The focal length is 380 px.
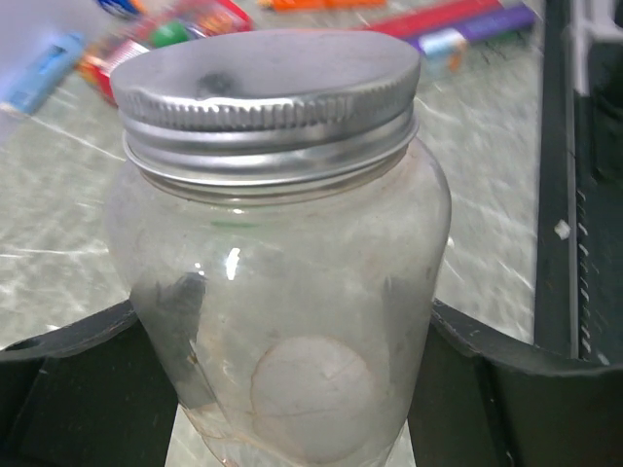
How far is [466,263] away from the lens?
1.092ft

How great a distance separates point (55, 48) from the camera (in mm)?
610

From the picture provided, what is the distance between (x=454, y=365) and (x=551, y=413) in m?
0.03

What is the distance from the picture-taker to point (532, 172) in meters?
0.37

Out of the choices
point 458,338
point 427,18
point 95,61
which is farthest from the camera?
point 95,61

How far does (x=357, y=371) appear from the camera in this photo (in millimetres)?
64

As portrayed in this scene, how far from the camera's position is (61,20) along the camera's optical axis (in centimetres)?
61.5

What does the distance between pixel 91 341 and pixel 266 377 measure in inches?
1.73

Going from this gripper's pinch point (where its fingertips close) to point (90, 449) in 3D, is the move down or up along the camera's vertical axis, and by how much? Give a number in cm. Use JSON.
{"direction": "down", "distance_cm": 2.7}

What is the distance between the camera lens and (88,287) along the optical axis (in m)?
0.39

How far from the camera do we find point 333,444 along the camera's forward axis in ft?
0.23

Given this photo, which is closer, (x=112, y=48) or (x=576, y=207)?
(x=576, y=207)

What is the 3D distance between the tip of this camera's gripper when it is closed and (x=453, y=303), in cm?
21.4

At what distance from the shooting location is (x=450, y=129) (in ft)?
1.35

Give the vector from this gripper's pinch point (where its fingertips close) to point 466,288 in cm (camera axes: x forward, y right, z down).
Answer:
(17.2, 13.8, 2.7)

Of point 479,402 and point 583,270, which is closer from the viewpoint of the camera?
point 479,402

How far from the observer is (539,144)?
385mm

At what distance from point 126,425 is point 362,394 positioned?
61 mm

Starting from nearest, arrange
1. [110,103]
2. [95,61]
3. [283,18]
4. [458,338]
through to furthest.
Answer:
[458,338], [95,61], [110,103], [283,18]

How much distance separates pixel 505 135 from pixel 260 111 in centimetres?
41.1

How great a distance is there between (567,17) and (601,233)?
0.32m

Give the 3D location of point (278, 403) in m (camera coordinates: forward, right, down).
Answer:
(0.062, -0.005, 0.027)

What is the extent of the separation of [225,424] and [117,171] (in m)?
0.48

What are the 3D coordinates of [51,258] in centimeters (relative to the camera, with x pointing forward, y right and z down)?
(42.1, -28.9, 2.5)

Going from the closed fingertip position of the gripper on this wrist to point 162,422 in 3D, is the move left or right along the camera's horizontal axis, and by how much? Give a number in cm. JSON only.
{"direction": "left", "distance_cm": 3.8}

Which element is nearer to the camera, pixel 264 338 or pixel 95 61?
pixel 264 338

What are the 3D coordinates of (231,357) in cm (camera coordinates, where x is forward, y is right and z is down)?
(6.0, -1.2, 1.9)
